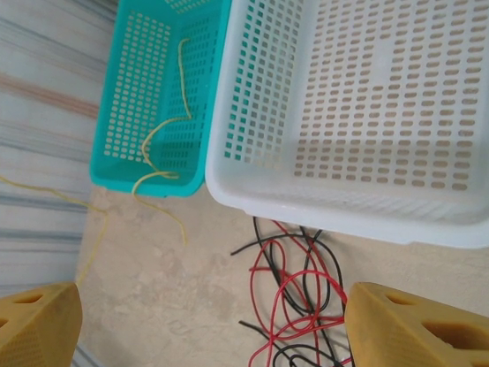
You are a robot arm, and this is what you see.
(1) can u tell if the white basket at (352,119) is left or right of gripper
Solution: right
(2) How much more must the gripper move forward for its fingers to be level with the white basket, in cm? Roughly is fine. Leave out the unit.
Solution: 29
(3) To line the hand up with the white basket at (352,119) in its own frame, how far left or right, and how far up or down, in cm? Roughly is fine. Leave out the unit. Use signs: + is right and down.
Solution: (15, 4)
